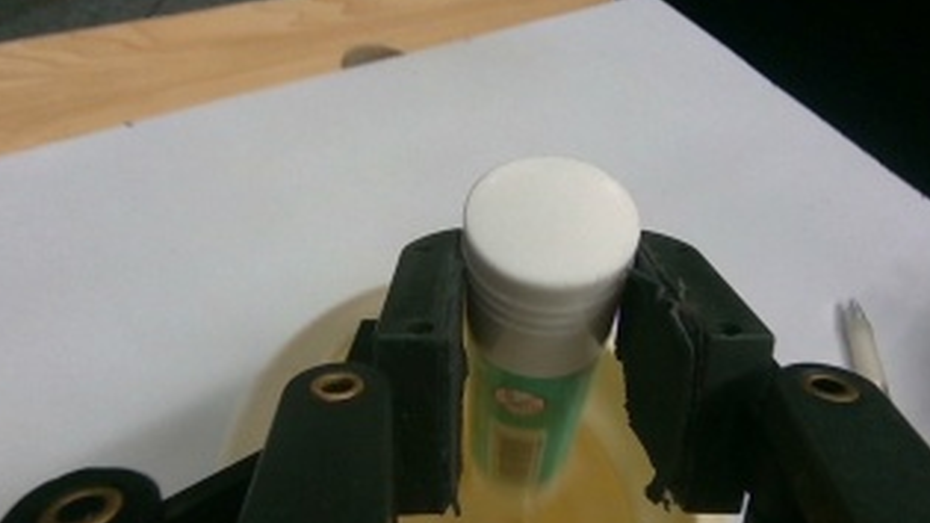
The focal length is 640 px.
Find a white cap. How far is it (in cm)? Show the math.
Pixel: (550, 223)
Opposite edges: (552, 158), (552, 376)
Size in pixels = 376 - 158 = 218 px
Real size: about 3.5 cm
Distance = focal length * real size / size in pixels = 640 * 3.5 / 218 = 10.3 cm
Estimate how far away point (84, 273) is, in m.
0.23
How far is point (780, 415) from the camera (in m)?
0.07
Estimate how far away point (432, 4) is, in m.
0.44
